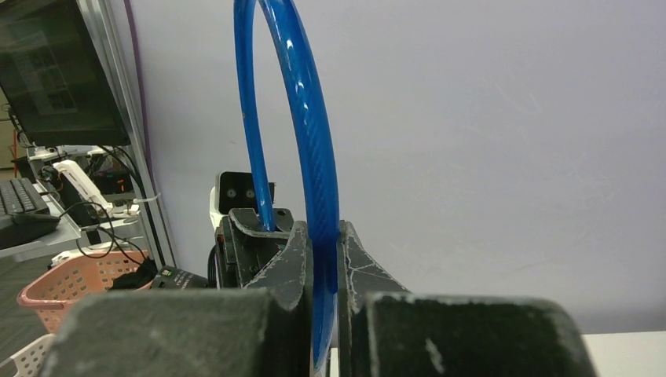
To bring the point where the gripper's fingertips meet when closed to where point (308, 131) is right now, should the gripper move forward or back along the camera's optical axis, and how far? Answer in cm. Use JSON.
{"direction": "back", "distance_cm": 4.0}

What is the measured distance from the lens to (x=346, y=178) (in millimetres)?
613

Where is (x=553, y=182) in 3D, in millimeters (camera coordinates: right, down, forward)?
(398, -13, 604)

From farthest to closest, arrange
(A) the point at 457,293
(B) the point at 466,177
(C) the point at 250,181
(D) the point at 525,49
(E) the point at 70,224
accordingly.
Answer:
(A) the point at 457,293, (B) the point at 466,177, (D) the point at 525,49, (E) the point at 70,224, (C) the point at 250,181

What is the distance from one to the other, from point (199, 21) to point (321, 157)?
535 mm

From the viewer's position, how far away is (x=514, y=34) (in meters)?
0.524

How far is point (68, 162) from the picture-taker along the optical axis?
3.464 feet

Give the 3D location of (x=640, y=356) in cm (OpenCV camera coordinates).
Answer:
(55.8, 30.2, 61.0)

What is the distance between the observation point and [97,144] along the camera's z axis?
1.610ft

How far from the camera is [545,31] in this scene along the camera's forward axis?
52.1 centimetres

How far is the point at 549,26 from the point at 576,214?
1.107 ft

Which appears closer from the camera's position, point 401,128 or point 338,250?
point 338,250

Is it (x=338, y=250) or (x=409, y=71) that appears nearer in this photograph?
(x=338, y=250)

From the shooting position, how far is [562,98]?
0.555 m

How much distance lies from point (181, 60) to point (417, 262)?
0.558m

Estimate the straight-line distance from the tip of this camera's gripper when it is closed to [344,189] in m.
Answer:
0.472

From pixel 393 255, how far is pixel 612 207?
16.01 inches

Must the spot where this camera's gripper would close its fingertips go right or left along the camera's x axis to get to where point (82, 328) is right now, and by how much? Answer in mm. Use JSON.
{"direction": "left", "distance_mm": 22}

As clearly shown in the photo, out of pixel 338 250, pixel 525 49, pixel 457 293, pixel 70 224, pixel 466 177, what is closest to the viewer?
pixel 338 250

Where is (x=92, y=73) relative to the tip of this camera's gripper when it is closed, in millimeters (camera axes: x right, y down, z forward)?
(-308, -167, 286)

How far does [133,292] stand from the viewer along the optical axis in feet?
0.114

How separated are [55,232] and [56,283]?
383 millimetres

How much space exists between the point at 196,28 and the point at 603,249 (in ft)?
2.727

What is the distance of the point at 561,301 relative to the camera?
0.686 meters

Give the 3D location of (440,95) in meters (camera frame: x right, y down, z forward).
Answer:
(0.180, -0.156, 0.559)

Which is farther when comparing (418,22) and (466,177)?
(466,177)

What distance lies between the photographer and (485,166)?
1.961 feet
